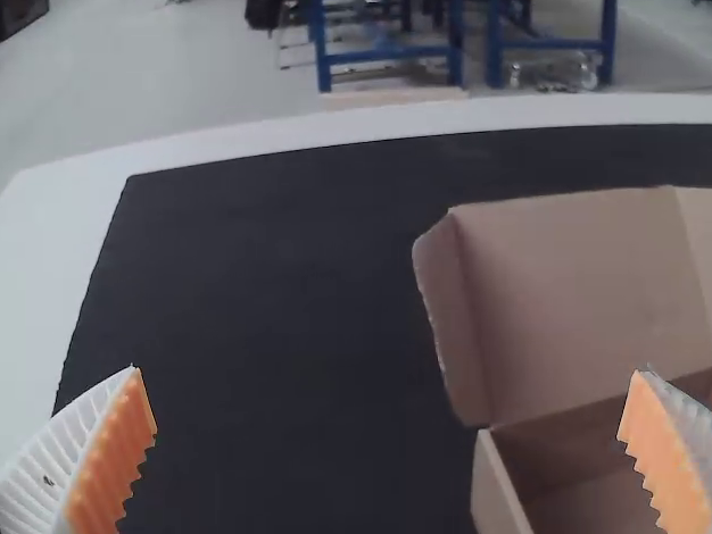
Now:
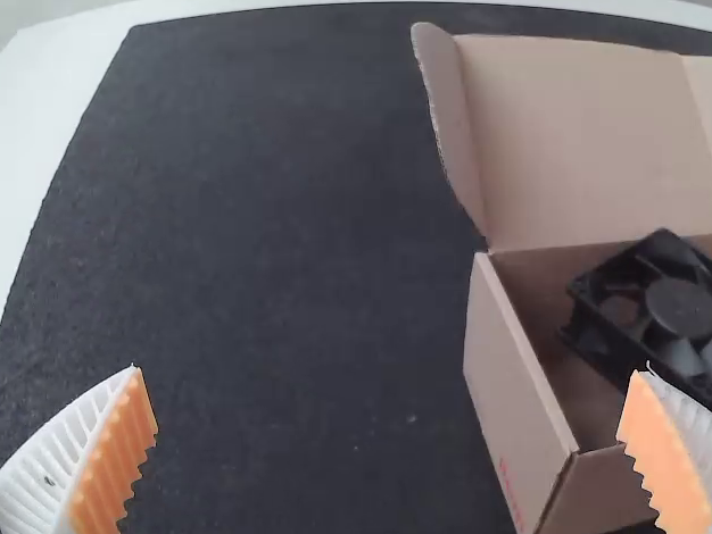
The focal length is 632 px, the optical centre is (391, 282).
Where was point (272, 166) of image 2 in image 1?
[279, 327]
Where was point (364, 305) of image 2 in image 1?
[375, 458]
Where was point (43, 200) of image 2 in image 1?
[65, 362]
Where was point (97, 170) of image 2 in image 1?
[113, 332]
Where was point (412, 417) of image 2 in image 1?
out of view
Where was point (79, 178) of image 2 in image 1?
[96, 339]
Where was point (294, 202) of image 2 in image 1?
[302, 363]
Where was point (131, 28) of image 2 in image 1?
[128, 179]
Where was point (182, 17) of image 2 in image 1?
[177, 165]
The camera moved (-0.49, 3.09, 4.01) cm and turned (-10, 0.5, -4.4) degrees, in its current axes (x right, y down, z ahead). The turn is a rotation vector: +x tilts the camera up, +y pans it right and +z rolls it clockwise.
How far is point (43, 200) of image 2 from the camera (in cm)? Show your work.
Same point in image 1: (65, 362)
Lens distortion: too large to triangulate
Depth ≈ 46.0 cm
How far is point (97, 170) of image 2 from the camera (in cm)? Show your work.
Same point in image 1: (113, 332)
Lens distortion: too large to triangulate
Depth ≈ 48.5 cm
